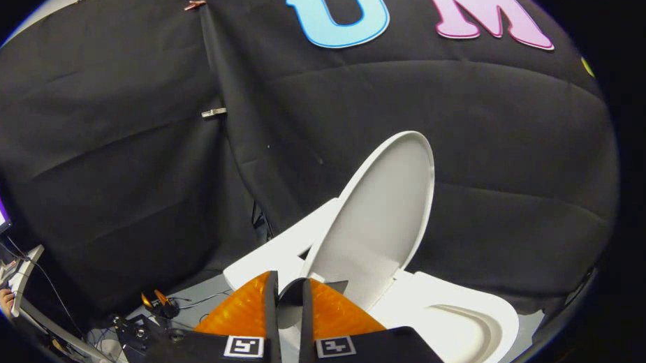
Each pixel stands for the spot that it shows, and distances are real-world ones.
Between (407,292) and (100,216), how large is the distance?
1111 mm

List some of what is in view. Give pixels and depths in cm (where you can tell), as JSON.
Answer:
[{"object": "white tank", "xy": [276, 250], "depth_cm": 45.5}, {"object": "white toilet lid", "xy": [383, 220]}]

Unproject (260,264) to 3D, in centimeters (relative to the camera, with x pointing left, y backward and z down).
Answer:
(12.2, -41.8, 19.1)

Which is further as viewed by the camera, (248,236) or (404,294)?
(248,236)

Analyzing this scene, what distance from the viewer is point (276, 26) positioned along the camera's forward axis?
677mm

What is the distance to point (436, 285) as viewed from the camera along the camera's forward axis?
0.44m

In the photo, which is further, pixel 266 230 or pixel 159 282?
pixel 266 230

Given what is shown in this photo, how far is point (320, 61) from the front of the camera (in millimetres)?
676

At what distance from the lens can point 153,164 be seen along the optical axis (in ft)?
2.48

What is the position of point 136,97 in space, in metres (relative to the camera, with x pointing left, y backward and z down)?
(0.719, -0.623, -0.398)

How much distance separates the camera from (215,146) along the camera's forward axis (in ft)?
3.26

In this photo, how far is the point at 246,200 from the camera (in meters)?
1.23

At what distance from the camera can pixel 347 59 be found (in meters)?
0.62

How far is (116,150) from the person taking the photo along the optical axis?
24.16 inches

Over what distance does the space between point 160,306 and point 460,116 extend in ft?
5.34

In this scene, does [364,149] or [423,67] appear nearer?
[423,67]

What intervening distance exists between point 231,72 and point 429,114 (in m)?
0.86

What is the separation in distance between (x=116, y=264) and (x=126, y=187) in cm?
44.5
